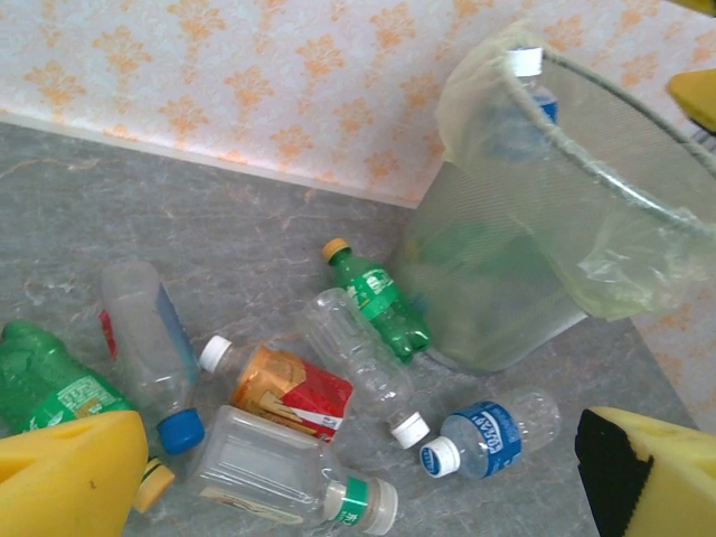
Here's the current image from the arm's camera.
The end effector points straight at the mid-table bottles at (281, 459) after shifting 2 inches left and 8 inches down.
